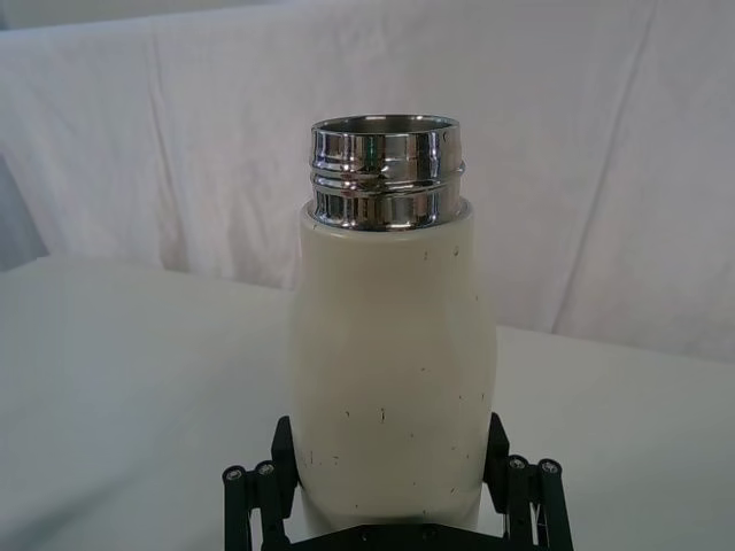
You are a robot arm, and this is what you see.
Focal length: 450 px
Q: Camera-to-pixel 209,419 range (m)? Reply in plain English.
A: The estimated depth of pixel 209,419 from the camera is 0.347 metres.
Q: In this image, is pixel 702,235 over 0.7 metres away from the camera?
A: no
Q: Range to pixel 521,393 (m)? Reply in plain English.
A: The distance between the camera and pixel 521,393 comes out to 0.363 metres.
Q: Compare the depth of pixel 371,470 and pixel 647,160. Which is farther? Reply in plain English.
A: In terms of distance to the camera, between pixel 371,470 and pixel 647,160 the larger belongs to pixel 647,160.
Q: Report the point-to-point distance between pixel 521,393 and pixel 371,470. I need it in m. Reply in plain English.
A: The straight-line distance between pixel 521,393 and pixel 371,470 is 0.259 metres.
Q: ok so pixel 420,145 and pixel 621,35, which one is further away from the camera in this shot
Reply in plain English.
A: Of pixel 420,145 and pixel 621,35, the one with the larger depth is pixel 621,35.
